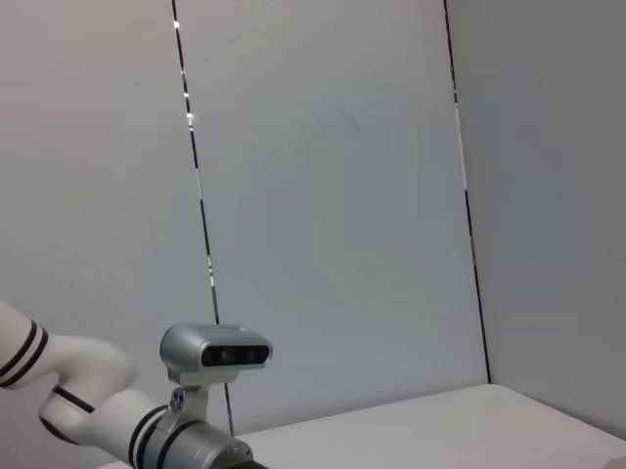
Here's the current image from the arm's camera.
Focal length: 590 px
Tell me the distance from the camera to the spot at pixel (342, 410). Answer in centimetres. A rough figure will do. Format: JSON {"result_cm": 88}
Camera distance of the spot at pixel (483, 236)? Answer in centimetres. A rough figure will do. Format: JSON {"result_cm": 91}
When you look at this picture and think about how far things are from the camera, which would you say is nearer, the spot at pixel (599, 152) or the spot at pixel (308, 37)? Format: JSON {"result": "spot at pixel (599, 152)"}
Depth check: which is nearer the camera, the spot at pixel (537, 288) or the spot at pixel (442, 215)? Format: JSON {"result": "spot at pixel (537, 288)"}
Range to the spot at pixel (174, 274)? Answer in centimetres. A rough figure will do. Format: JSON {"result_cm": 82}
